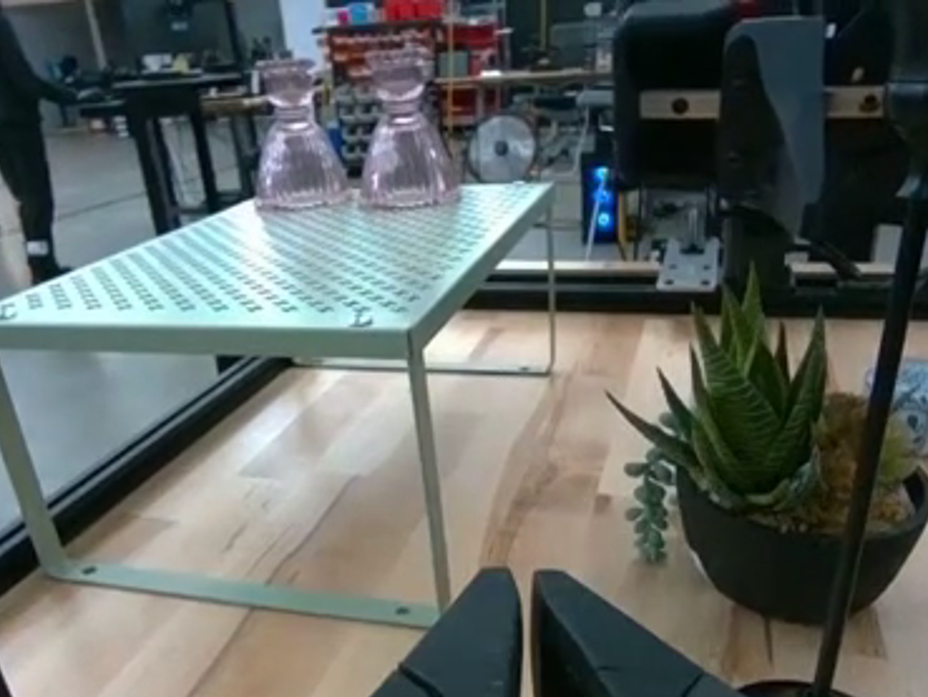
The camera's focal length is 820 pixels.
**Tool tip moves 40 cm along its heading. Still short of the spiky green plant at pixel (775, 454) afterwards? Answer yes or no.**
No

**Measure the sideways offset of the spiky green plant at pixel (775, 454) from the jaws. Round it.**
I'd say 12 cm to the right.

